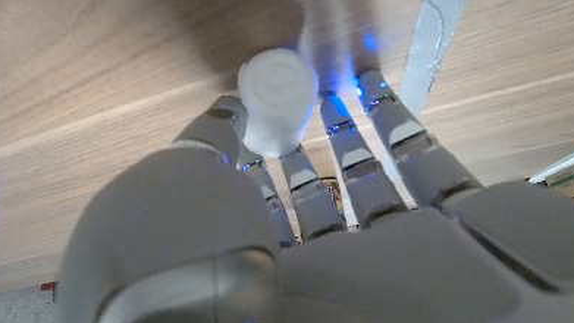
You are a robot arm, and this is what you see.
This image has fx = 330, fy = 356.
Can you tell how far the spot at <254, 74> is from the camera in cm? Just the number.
12.3
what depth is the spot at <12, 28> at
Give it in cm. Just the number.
10.4
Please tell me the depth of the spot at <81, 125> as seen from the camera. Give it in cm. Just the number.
16.9
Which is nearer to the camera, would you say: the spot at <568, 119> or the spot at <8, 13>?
spot at <8, 13>
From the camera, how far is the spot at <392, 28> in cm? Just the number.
15.1
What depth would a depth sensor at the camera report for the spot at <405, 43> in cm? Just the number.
16.3
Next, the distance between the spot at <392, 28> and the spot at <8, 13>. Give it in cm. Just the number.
15.1
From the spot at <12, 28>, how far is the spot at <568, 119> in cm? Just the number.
40.0
